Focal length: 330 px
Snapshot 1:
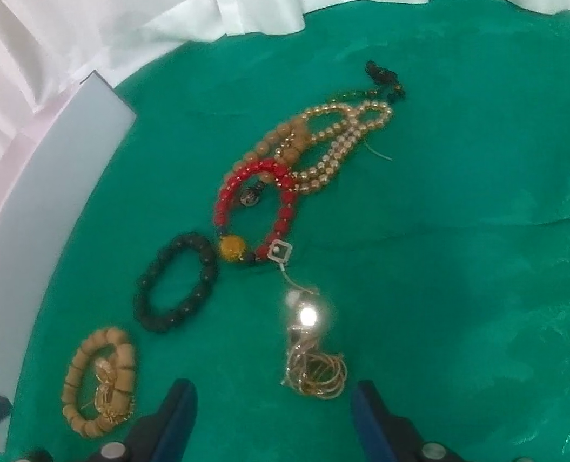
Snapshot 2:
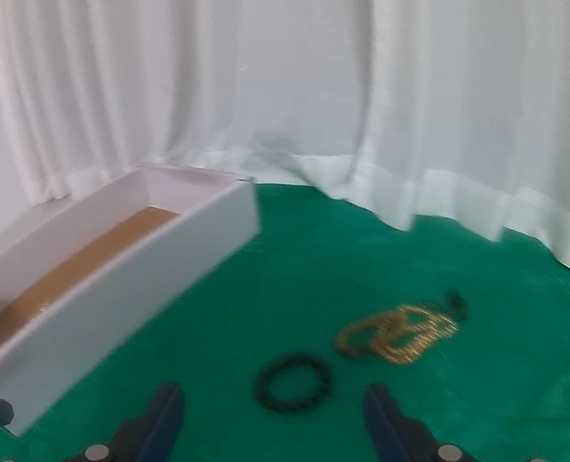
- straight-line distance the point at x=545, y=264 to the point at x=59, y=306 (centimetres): 70.5
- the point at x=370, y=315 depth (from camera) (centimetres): 38.3
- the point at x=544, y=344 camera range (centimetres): 30.6
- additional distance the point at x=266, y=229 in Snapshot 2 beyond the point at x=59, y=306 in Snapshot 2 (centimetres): 28.4
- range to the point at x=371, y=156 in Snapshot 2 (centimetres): 59.0
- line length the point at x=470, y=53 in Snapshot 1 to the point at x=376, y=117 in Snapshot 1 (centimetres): 13.8
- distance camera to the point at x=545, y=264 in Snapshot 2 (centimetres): 43.9
